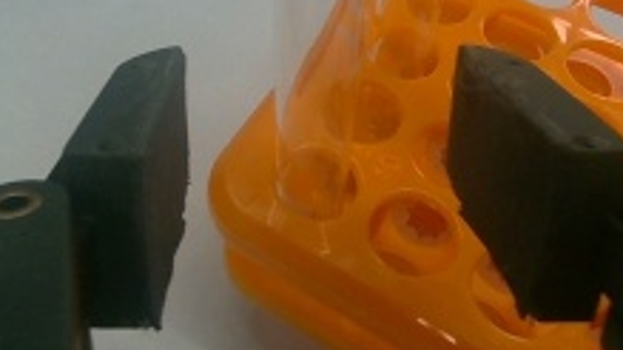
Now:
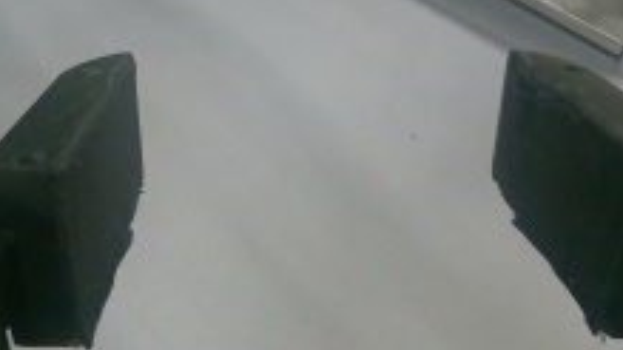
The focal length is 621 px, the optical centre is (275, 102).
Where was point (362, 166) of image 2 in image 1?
out of view
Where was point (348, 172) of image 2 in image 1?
out of view
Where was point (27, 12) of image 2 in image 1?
out of view
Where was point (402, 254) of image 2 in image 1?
[34, 31]
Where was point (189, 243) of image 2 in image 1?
out of view
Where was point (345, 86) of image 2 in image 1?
out of view
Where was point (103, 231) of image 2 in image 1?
on the gripper
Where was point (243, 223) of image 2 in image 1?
out of view
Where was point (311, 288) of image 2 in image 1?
out of view
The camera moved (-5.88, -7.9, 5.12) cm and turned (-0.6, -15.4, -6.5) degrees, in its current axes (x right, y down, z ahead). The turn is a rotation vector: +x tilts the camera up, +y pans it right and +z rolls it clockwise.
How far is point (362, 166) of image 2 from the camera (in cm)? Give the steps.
Same point in image 1: out of view, so can't triangulate
Depth by eye: about 20.3 cm
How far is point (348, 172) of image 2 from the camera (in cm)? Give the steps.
Same point in image 1: out of view, so can't triangulate
Depth by eye: about 20.2 cm
